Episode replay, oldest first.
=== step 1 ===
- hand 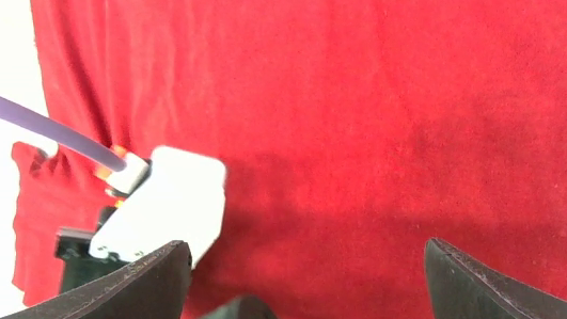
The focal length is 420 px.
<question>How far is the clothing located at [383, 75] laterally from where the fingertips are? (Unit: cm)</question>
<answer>right by 4.0 centimetres</answer>
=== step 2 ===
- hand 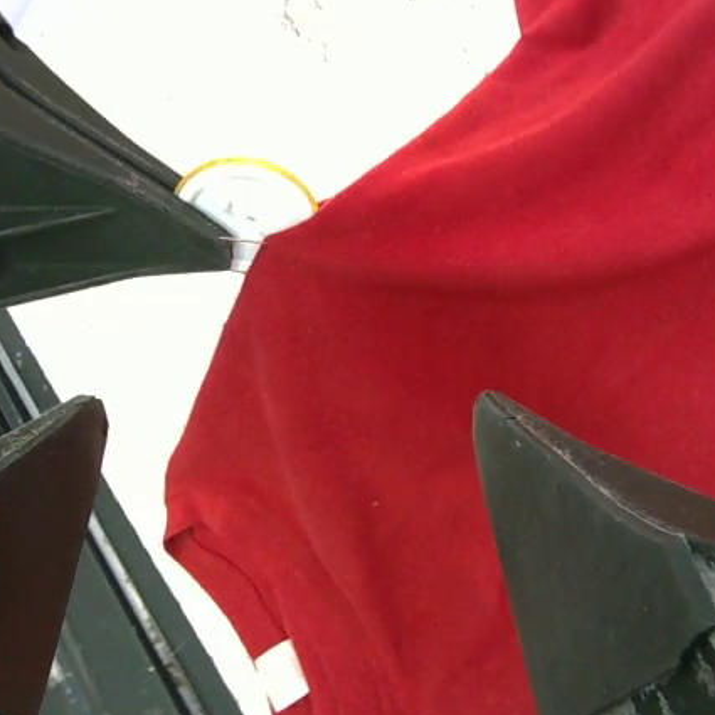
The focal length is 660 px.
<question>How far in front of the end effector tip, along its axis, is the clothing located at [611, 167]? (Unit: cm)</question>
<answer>15.6 centimetres</answer>
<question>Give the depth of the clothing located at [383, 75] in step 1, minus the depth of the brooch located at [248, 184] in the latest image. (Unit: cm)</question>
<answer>4.4 centimetres</answer>
